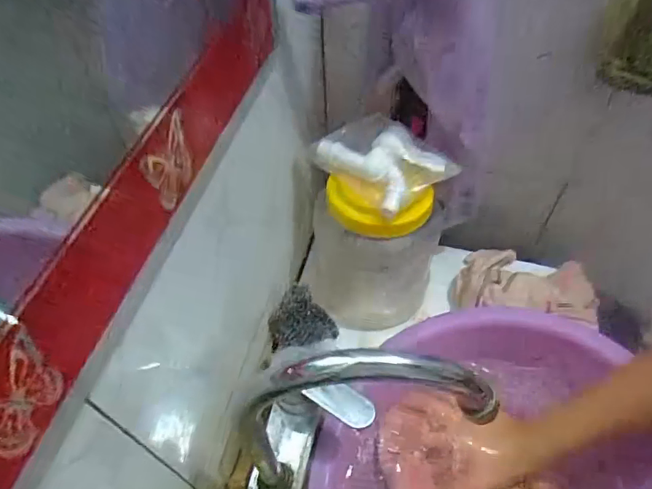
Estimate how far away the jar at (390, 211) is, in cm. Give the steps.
Edge pixels: (380, 115), (380, 331)
True size ~ 23.0 cm
Size in pixels = 331 - 115 = 216 px
Focal length ~ 470 px
Distance = focal length * true size / size in pixels = 470 * 23.0 / 216 = 50.0 cm
